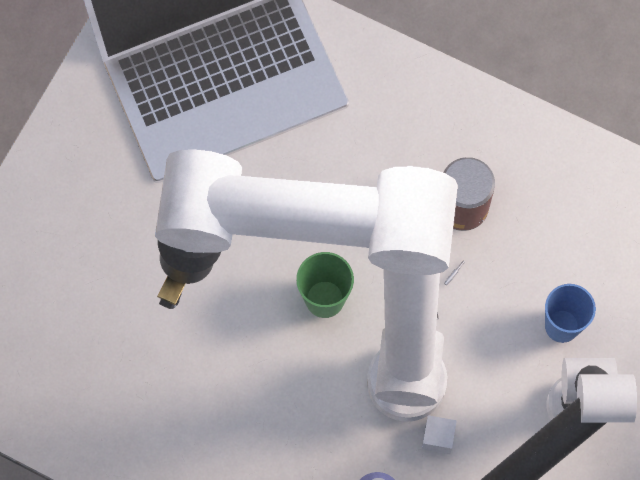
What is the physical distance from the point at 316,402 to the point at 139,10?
1.985ft

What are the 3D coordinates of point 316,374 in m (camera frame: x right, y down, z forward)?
(-0.005, 0.186, 2.719)

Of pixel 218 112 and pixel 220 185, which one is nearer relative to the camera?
pixel 220 185

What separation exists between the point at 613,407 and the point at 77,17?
185.5cm

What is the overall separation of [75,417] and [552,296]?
67.4 centimetres

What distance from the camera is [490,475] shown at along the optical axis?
247.5 centimetres

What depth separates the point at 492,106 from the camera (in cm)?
283.8

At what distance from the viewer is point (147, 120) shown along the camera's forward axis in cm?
281.7

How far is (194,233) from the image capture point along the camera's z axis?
2.105 meters

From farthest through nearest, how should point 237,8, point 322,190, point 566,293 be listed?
point 237,8 > point 566,293 > point 322,190

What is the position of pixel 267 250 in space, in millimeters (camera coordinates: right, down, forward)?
(-74, 15, 2772)

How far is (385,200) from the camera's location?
2.012 m

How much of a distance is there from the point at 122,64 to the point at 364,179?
1.279 ft

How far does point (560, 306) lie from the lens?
2.727 metres

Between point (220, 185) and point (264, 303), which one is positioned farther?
point (264, 303)

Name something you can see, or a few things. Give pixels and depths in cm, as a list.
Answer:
- block [439, 434]: 265.3 cm
- laptop [213, 72]: 284.0 cm

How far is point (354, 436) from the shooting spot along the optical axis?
269.2 cm

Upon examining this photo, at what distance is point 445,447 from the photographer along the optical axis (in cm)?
264.8
